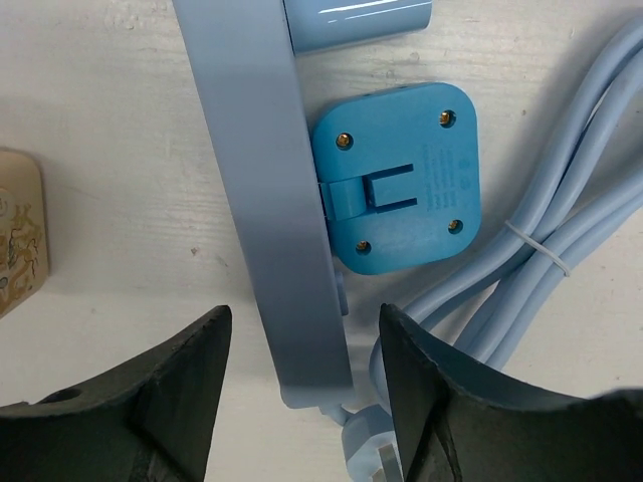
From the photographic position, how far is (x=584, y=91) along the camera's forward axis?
0.141m

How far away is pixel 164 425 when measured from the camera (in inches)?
3.29

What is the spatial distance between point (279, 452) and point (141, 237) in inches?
5.34

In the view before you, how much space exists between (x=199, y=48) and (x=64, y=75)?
0.234 ft

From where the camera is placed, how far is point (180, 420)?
9.3cm

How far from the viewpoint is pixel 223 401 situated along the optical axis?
0.195m

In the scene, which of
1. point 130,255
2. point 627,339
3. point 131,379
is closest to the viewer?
point 131,379

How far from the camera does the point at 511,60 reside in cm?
14.2

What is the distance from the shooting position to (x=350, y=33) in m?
0.117

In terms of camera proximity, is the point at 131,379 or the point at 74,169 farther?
the point at 74,169

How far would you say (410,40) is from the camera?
0.454ft

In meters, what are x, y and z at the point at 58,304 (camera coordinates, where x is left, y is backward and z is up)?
(0.119, -0.171, -0.027)

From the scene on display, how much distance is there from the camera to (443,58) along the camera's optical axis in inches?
5.55

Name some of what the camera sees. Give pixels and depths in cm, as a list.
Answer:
- pale socket strip (266, 201): 11.8 cm
- blue plug (397, 181): 13.2 cm

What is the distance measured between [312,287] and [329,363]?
0.032 meters

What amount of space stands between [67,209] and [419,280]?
14.9 centimetres

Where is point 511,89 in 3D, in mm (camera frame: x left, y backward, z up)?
(-69, -146, 58)

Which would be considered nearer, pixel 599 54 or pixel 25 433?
pixel 25 433
